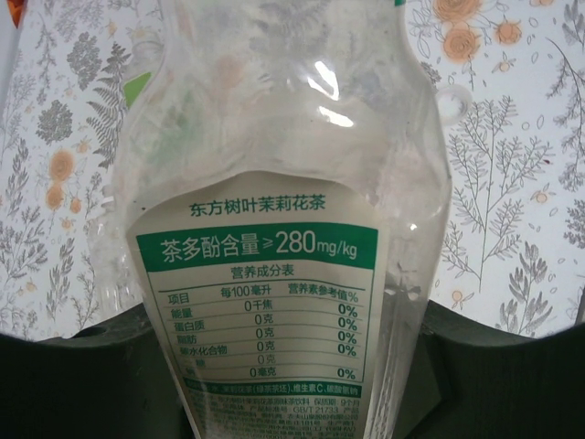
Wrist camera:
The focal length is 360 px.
farther from camera: the point at x=555, y=107 than the point at x=33, y=291? (yes/no)
no
Estimate depth: the point at x=50, y=313. (Unit: mm) Reply in plain English.
From where the picture was taken, the point at x=50, y=313 is about 452 mm away.
Please report the distance between the lens and the point at x=476, y=208. (Unit: mm) Reply in plain English.
From the lens, the point at x=476, y=208 is about 311 mm away.
does the point at x=504, y=208 exceed 140 mm in distance from the camera
(yes/no)
yes
The point at x=264, y=408 is how far from the camera in mm? Reply in plain English.
Looking through the camera, the point at x=264, y=408 is about 74 mm away.
